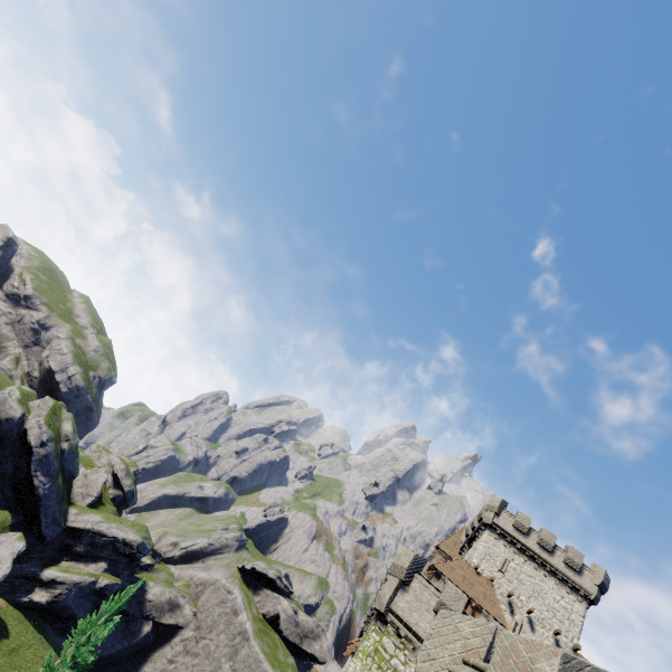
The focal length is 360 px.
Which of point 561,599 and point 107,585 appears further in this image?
point 107,585

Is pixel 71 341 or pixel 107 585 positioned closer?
pixel 107 585

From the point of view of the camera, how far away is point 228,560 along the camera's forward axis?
2734 inches

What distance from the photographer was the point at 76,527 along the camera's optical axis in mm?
45508

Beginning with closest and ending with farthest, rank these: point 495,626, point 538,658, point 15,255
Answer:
point 538,658
point 495,626
point 15,255

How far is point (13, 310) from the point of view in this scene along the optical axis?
212 feet

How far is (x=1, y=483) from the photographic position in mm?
41985

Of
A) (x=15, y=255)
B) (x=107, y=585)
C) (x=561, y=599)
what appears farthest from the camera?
(x=15, y=255)

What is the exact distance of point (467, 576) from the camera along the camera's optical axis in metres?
32.7

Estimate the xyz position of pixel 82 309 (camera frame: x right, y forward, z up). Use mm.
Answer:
(-55081, 78248, 5755)

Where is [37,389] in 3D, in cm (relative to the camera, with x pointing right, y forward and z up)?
(-5269, 6366, -954)

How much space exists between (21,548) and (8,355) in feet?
126

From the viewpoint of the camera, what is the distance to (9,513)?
136 feet

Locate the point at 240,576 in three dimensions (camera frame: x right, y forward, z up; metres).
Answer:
(-15.92, 60.16, -40.45)

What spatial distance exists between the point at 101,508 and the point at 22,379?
28996 millimetres

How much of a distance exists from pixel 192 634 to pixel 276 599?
488 inches

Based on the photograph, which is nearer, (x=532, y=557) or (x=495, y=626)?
(x=495, y=626)

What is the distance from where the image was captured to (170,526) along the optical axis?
70128 millimetres

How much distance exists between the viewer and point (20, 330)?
6424cm

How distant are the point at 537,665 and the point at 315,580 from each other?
80047 mm

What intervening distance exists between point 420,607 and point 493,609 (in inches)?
539

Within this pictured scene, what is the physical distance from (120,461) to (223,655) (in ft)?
103

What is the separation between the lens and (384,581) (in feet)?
87.2
